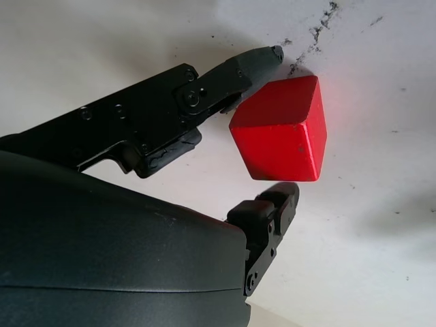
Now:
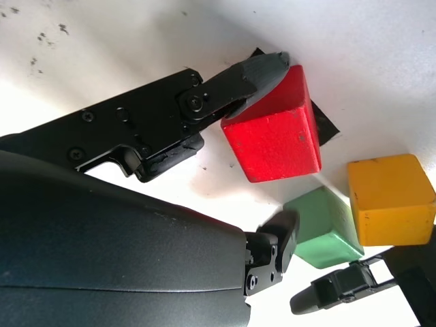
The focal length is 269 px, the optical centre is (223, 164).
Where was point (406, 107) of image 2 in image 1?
out of view
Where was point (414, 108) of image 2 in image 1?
out of view
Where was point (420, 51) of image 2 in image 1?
out of view
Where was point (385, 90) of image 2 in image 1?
out of view
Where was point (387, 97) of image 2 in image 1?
out of view
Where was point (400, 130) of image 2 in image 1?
out of view
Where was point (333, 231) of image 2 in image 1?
out of view
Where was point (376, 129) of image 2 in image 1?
out of view
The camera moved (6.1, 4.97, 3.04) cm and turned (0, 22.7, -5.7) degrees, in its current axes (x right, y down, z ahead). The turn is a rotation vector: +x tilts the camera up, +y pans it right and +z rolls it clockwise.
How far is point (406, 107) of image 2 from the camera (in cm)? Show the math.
In image 1: out of view, so can't triangulate
Depth by eye ~ 15.2 cm
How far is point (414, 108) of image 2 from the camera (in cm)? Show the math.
In image 1: out of view, so can't triangulate
Depth by eye ~ 15.2 cm
